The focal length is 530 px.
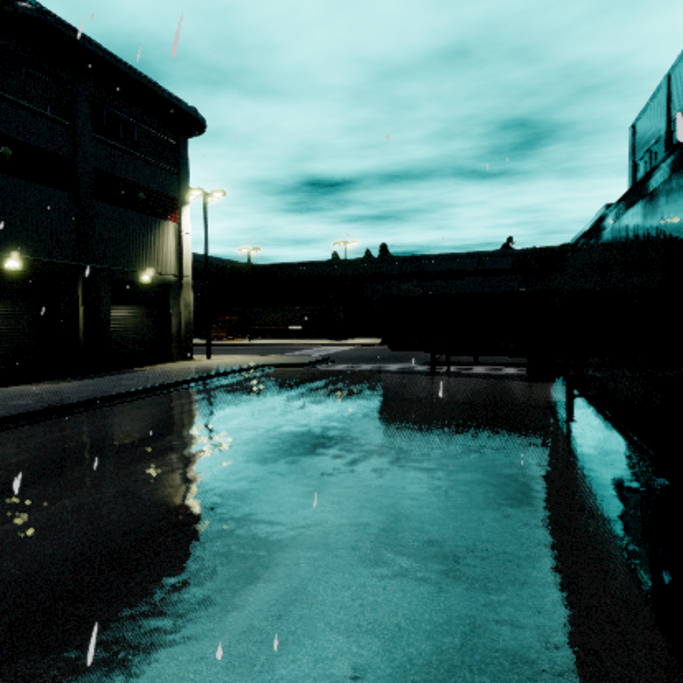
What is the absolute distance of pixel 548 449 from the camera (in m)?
10.9

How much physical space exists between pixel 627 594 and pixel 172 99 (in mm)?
28451

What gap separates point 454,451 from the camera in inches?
421

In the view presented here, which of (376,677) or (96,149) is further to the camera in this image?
(96,149)

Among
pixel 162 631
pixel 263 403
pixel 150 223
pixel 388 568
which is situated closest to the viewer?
pixel 162 631

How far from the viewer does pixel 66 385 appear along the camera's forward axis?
1886 centimetres

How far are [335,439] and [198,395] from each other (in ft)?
27.1

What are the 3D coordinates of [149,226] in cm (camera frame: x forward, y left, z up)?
(2689, 1020, 601)

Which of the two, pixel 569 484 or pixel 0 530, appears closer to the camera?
pixel 0 530

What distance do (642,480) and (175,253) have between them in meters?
25.8

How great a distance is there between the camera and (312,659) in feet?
13.4

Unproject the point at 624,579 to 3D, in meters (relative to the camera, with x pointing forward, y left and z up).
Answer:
(5.60, -2.78, -2.39)

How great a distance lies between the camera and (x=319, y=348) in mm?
45463

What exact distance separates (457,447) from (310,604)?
662 centimetres

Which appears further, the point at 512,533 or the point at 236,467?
the point at 236,467

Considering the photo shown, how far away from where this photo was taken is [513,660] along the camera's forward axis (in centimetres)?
421

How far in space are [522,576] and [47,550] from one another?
17.2ft

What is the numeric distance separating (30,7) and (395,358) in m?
25.3

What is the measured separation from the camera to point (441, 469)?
370 inches

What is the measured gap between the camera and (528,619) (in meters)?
4.80

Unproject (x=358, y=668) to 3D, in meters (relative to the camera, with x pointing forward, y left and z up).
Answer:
(4.01, -0.11, -2.49)

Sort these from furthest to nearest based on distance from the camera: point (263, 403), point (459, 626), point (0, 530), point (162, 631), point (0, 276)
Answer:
1. point (0, 276)
2. point (263, 403)
3. point (0, 530)
4. point (459, 626)
5. point (162, 631)

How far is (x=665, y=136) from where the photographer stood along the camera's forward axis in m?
30.4
